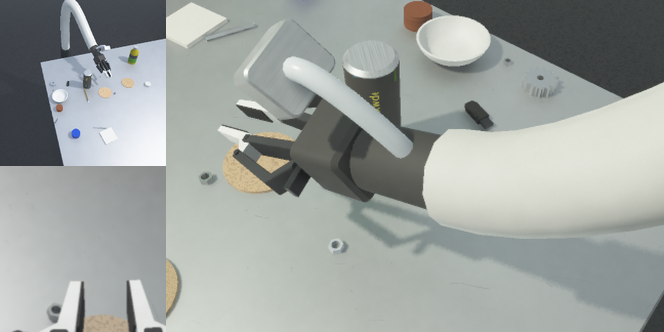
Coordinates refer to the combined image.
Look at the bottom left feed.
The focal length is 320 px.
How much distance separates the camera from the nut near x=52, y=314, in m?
Looks like 0.266 m.

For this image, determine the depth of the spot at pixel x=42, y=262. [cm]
About 31.6 cm.

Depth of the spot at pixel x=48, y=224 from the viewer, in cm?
36.2 cm, roughly.

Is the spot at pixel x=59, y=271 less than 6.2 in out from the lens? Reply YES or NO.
NO

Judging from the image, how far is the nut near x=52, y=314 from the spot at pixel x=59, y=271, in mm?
Around 56 mm.

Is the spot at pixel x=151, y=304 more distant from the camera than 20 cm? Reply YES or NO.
YES

